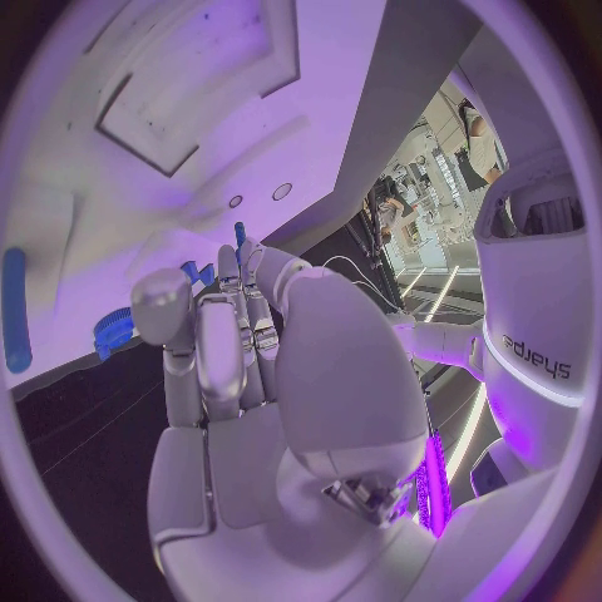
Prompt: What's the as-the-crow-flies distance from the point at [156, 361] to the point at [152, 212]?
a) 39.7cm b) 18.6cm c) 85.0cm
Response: c

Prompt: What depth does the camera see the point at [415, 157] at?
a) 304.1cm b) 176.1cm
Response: b

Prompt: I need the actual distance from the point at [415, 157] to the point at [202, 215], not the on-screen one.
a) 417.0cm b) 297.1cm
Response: b

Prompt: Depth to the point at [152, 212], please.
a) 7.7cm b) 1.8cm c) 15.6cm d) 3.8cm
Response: a

